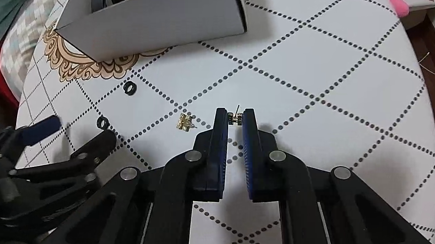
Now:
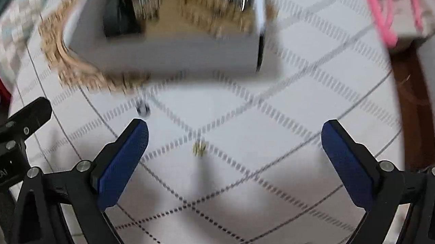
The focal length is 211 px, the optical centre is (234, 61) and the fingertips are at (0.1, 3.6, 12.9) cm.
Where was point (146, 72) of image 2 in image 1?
[133, 51]
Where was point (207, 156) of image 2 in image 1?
[194, 130]
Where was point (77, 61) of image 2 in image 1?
[74, 56]
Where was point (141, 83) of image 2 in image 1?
[130, 66]
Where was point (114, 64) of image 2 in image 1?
[101, 45]
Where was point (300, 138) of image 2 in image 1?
[303, 100]
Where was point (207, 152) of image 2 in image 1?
[194, 125]
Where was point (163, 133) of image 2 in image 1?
[148, 109]
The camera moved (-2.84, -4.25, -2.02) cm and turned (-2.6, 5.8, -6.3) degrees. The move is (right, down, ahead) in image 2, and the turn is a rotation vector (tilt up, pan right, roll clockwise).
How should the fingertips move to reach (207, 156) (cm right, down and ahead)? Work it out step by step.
Same point in image 1: (194, 130)
Lens distortion: small
With the camera's turn undone = (194, 130) rotated by (2.6, -5.8, 6.3) degrees = (165, 115)
Shift in x = 165 - 207 = -42 px
Pixels from centre = 165 - 234 = -69 px
Depth = (focal length * move right - pixels from centre * move ahead) / shift = (211 * (-2.84) - (-69) * (-2.02)) / (-42) = (-599.24 - 139.38) / (-42) = -738.62 / (-42) = 17.6 cm
Right of the camera: about -2.5 cm
Down from the camera: about 8.7 cm
From the fingertips = (right, down, depth) - fingertips = (-2.5, 8.7, 17.6) - (0.1, 3.6, 12.9) = (-2.6, 5.1, 4.7) cm
If I closed now, would that point be between the fingertips? no
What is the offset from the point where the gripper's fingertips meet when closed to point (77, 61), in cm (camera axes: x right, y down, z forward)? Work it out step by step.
Same point in image 1: (74, 56)
Lens distortion: too large to triangulate
Estimated depth: about 22.7 cm
Right of the camera: about -21.3 cm
Down from the camera: about -0.1 cm
From the fingertips = (right, down, depth) - fingertips = (-21.3, -0.1, 22.7) - (0.1, 3.6, 12.9) = (-21.4, -3.7, 9.8) cm
If I closed now, would that point be between the fingertips? no
